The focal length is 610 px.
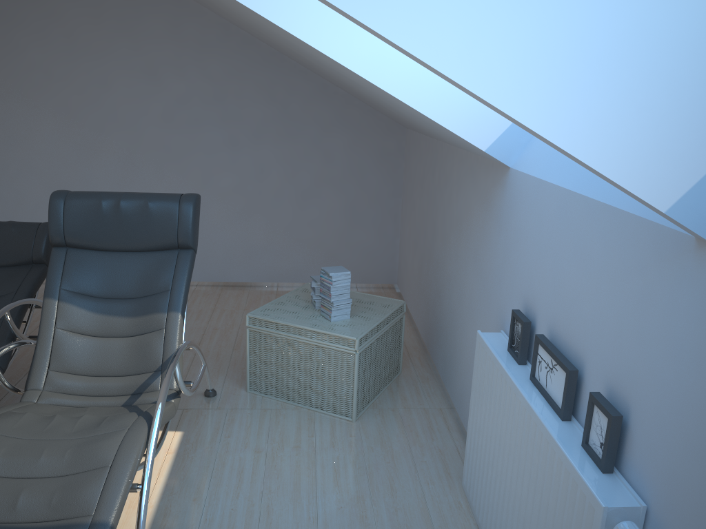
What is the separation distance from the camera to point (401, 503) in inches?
110

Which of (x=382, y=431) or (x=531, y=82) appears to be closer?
(x=531, y=82)

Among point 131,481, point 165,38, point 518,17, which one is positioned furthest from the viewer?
point 165,38

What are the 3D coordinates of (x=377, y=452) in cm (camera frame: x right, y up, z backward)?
(13, -98, -318)

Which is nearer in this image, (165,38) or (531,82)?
(531,82)

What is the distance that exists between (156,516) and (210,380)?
3.39 ft

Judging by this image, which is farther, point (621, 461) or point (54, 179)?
point (54, 179)

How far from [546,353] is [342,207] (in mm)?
3648

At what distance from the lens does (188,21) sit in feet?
16.7

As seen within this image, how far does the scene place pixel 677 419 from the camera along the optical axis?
1466 millimetres

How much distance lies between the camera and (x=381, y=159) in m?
5.52

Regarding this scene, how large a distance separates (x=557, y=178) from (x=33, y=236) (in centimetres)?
305

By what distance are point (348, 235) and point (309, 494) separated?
10.4ft

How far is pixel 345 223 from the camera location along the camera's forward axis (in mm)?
5655

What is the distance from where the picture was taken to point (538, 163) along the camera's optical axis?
243 cm

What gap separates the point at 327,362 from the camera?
3.44 m

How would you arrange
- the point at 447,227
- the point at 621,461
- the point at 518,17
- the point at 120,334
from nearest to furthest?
the point at 518,17 < the point at 621,461 < the point at 120,334 < the point at 447,227

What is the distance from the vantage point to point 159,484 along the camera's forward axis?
9.35 ft

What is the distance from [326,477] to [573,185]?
1.80m

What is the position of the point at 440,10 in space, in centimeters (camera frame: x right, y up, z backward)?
(17, 49, -118)

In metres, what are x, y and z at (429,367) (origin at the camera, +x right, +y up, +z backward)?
(0.52, -0.71, -4.19)

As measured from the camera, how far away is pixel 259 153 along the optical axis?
5.42 metres

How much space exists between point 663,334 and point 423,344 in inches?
120
